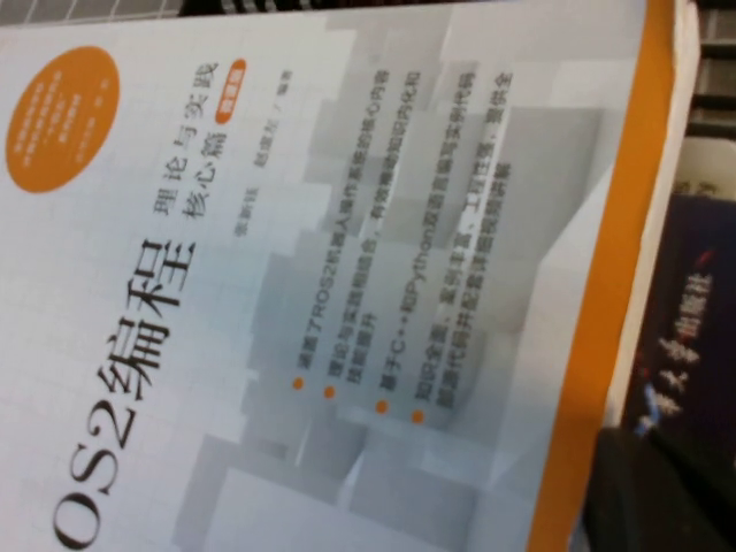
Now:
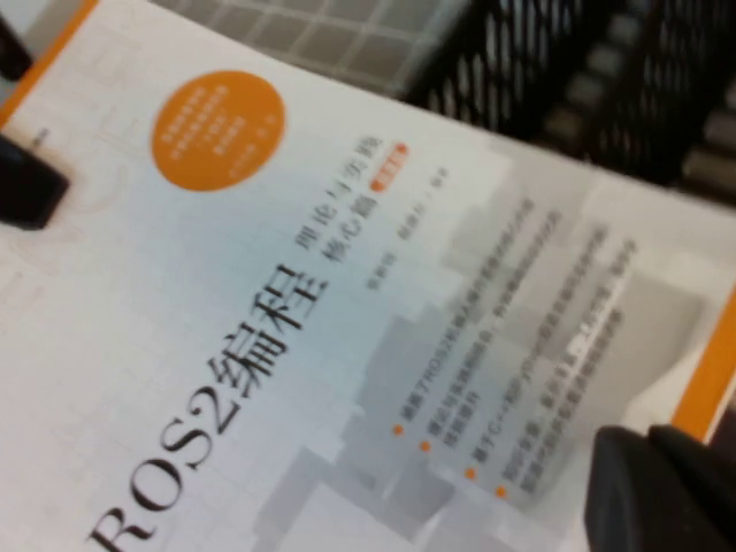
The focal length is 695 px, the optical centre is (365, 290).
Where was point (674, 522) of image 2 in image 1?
on the gripper
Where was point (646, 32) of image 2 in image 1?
out of view
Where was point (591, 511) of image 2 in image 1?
on the gripper
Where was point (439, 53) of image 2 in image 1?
out of view
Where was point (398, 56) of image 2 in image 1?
out of view
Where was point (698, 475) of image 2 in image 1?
on the gripper
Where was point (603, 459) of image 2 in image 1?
on the gripper
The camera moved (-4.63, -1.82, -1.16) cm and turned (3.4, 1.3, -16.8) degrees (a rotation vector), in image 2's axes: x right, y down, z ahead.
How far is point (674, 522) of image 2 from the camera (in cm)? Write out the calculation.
Same point in image 1: it moves with the camera, so can't triangulate
Depth by eye ≈ 8.5 cm
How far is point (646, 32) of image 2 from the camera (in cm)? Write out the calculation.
Same point in image 1: out of view, so can't triangulate
Depth by eye ≈ 29.8 cm
